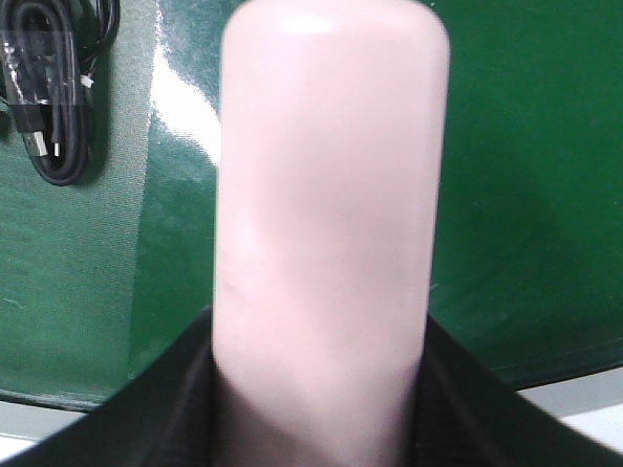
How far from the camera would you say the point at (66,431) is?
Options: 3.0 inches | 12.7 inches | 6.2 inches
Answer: 3.0 inches
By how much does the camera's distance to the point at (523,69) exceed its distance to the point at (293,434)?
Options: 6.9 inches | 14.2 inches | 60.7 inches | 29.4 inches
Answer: 6.9 inches
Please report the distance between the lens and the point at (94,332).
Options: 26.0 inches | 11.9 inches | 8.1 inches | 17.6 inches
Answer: 11.9 inches
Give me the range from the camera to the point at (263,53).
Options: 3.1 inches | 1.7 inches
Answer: 3.1 inches
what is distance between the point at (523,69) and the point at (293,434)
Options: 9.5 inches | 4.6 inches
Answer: 9.5 inches
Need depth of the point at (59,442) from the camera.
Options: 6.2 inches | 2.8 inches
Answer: 2.8 inches
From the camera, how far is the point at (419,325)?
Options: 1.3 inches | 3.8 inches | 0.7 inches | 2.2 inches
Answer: 3.8 inches
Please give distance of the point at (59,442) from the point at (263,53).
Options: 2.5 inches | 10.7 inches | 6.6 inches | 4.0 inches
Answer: 2.5 inches
